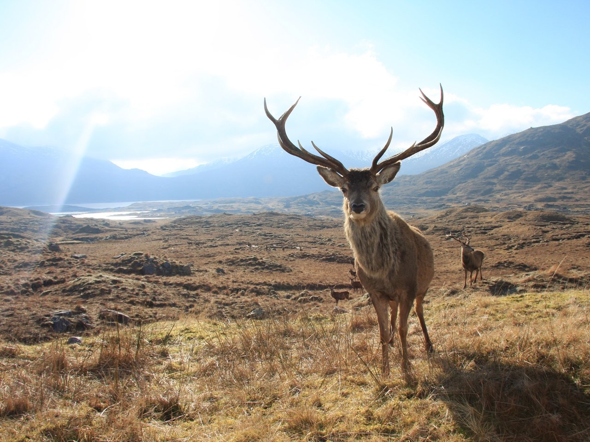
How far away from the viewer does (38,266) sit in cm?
2191

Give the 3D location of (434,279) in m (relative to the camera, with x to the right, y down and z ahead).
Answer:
(8.26, 3.44, 19.92)

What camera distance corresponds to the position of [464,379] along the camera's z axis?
3773 mm

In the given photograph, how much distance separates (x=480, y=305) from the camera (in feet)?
26.8

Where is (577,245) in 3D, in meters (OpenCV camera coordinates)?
(22.12, 1.93, 26.45)

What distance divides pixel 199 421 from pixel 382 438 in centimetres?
193

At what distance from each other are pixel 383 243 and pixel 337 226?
225 ft

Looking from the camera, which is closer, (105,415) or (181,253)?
(105,415)

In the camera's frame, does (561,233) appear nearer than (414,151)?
No

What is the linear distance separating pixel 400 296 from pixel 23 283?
17780mm

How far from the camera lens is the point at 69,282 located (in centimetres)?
1596

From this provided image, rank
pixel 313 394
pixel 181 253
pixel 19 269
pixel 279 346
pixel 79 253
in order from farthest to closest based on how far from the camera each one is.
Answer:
pixel 181 253
pixel 79 253
pixel 19 269
pixel 279 346
pixel 313 394

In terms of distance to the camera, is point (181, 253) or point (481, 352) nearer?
point (481, 352)

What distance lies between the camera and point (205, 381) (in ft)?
15.1

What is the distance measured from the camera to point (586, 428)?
2.79m

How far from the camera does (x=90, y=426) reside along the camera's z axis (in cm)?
340

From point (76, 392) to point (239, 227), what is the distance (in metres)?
70.8

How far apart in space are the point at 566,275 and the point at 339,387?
15.1m

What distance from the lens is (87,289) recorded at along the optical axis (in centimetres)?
1452

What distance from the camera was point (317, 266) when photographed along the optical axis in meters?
30.3

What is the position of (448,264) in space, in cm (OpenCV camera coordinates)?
(1160, 329, 2548)

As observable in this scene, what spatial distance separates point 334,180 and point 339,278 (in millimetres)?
19048

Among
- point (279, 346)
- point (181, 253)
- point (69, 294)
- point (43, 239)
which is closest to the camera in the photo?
point (279, 346)
